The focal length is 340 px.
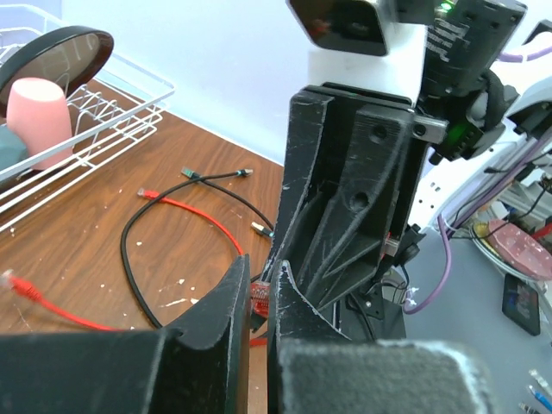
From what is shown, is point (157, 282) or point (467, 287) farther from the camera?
point (467, 287)

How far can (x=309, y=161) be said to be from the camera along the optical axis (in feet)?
0.566

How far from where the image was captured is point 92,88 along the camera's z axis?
0.683 m

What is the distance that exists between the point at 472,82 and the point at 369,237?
11.8cm

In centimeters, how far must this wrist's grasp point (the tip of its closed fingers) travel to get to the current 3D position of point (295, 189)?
4.8

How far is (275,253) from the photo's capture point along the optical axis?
0.174m

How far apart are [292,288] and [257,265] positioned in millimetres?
439

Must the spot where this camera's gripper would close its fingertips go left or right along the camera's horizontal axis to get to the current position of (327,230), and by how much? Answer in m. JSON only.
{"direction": "right", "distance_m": 0.031}

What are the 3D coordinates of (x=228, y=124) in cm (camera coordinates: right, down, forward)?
(-13.1, -20.8, 82.1)

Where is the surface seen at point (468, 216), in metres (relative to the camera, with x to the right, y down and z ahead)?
(0.454, 0.018, 0.810)

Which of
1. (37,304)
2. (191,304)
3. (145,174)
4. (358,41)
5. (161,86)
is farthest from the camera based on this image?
(161,86)

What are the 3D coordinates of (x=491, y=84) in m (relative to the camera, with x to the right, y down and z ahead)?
(0.149, -0.088, 0.236)

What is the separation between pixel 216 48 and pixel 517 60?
0.574 metres

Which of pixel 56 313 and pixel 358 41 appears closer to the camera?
pixel 358 41

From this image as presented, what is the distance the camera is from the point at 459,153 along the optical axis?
267mm

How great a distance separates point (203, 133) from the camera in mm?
756

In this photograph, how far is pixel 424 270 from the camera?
72.3 cm

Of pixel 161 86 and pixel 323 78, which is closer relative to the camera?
pixel 323 78

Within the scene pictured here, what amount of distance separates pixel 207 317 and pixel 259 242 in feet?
1.615

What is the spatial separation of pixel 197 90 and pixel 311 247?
71.2 cm

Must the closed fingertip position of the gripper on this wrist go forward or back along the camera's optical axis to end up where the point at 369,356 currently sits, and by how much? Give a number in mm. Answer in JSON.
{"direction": "back", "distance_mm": 112}

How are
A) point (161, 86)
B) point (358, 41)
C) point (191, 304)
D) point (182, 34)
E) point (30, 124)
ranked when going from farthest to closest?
point (161, 86) > point (182, 34) > point (30, 124) > point (358, 41) > point (191, 304)

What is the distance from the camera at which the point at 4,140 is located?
0.393 metres

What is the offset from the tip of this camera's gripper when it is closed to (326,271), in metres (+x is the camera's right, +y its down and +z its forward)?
(0.031, 0.007, 0.022)

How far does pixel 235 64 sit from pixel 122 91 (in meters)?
0.255

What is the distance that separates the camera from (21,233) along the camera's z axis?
16.35 inches

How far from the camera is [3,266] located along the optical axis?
1.246 ft
